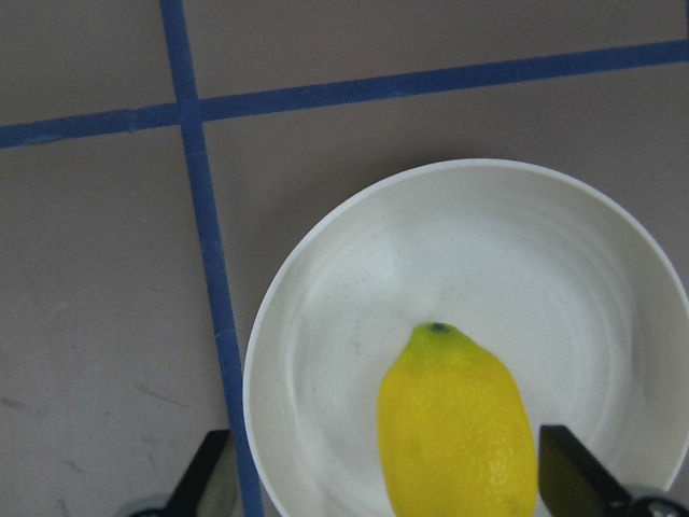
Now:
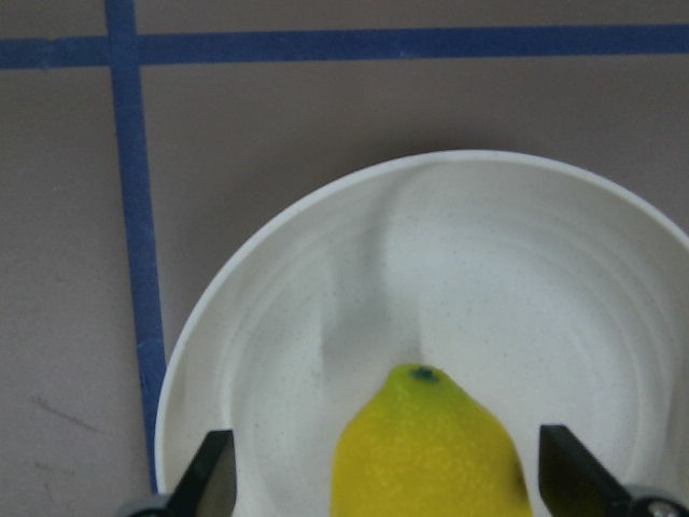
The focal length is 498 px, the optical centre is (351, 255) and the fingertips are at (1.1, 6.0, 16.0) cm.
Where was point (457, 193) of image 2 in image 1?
[448, 193]
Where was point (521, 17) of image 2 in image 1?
[482, 57]
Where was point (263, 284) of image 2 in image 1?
[310, 277]
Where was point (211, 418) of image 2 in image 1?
[279, 385]
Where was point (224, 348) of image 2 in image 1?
[285, 329]
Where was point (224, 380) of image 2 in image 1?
[286, 355]
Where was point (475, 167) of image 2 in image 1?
[459, 172]
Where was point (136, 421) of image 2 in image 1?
[218, 396]
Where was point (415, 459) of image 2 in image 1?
[438, 383]
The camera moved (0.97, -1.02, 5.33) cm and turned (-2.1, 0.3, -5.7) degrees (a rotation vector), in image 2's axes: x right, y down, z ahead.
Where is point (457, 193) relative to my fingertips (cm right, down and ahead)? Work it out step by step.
Match in image 1: (448, 193)
Lens distortion: small
Without the rotation = (448, 193) rotated by (2.1, -0.3, 5.7) degrees = (452, 184)
Disparity in y = 184 - 193 = -9 px, too small to triangulate
Estimated depth ≈ 16.2 cm
Right of the camera = (x - centre x) * depth / focal length = (457 - 351) * 16.2 / 498 = 3.4 cm
Down from the camera = (y - centre y) * depth / focal length = (193 - 255) * 16.2 / 498 = -2.0 cm
From the fingertips = (right, down, depth) - fingertips = (3.4, -2.0, 16.2) - (1.1, 6.0, 16.0) = (2.3, -8.0, 0.2) cm
Is that point where the fingertips would close? no
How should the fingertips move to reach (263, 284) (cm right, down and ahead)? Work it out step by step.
Match in image 1: (310, 277)
Lens distortion: small
Without the rotation = (310, 277) rotated by (2.1, -0.3, 5.7) degrees = (306, 254)
Disparity in x = 306 - 263 = 43 px
Pixels from centre = 306 - 351 = -45 px
Depth = (focal length * move right - pixels from centre * move ahead) / disparity = (498 * 0.97 - (-45) * 5.33) / 43 = (483.06 - (-239.85)) / 43 = 722.91 / 43 = 16.8 cm
Right of the camera = (x - centre x) * depth / focal length = (263 - 351) * 16.8 / 498 = -3.0 cm
Down from the camera = (y - centre y) * depth / focal length = (284 - 255) * 16.8 / 498 = 1.0 cm
From the fingertips = (right, down, depth) - fingertips = (-3.0, 1.0, 16.8) - (1.1, 6.0, 16.0) = (-4.1, -5.0, 0.8) cm
Is that point where the fingertips would close? no
